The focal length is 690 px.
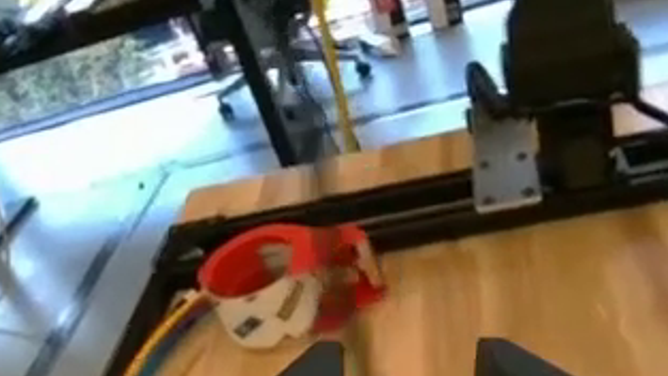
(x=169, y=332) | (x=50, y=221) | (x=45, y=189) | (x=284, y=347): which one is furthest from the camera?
(x=45, y=189)

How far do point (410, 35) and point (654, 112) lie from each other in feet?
9.201

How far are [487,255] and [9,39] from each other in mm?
1732

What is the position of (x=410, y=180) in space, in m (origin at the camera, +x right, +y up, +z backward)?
(0.068, 0.005, -0.617)

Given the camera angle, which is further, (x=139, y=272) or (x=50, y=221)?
(x=50, y=221)

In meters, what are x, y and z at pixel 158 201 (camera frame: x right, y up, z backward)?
(-0.688, -0.058, -2.713)

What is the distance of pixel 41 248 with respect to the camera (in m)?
2.672

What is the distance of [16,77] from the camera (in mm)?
3593

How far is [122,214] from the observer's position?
2.720m

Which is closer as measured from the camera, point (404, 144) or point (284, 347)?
point (284, 347)

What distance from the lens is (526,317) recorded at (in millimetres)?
460

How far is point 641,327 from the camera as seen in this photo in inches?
16.67

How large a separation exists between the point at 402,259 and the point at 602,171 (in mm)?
166

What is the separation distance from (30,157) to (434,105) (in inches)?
83.84

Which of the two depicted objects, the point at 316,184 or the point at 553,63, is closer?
the point at 553,63

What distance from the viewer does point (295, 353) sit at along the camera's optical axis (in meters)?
0.498

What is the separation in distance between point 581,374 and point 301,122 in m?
2.306

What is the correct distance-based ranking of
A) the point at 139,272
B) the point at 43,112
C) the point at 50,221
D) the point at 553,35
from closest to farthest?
1. the point at 553,35
2. the point at 139,272
3. the point at 50,221
4. the point at 43,112

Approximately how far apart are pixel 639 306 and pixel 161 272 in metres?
0.395

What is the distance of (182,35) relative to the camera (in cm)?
352.8

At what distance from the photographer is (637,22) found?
2547 mm

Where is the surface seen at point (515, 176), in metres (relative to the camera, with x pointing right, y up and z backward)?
(0.146, 0.008, -0.561)

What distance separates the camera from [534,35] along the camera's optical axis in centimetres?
47.2
